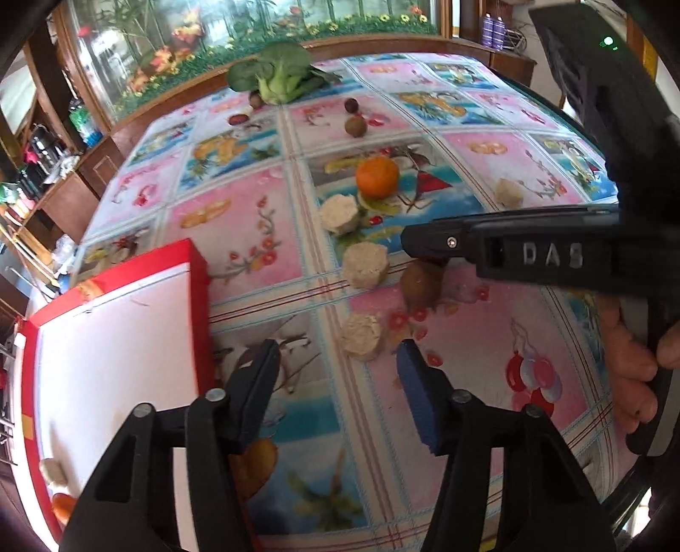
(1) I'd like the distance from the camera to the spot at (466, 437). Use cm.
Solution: ~5.6 cm
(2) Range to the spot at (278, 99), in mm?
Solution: ~300 mm
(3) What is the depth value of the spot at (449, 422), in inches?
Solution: ~2.6 in
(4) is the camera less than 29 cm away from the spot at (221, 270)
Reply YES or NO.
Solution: YES
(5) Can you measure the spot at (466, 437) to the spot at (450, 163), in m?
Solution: ~0.217 m
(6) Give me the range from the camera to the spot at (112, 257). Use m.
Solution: ~0.195 m
